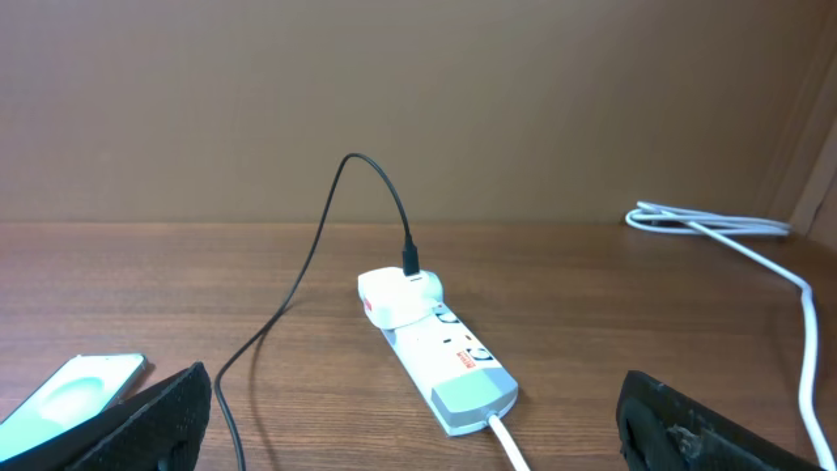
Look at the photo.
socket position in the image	[438, 353]
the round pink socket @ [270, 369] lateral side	round pink socket not found
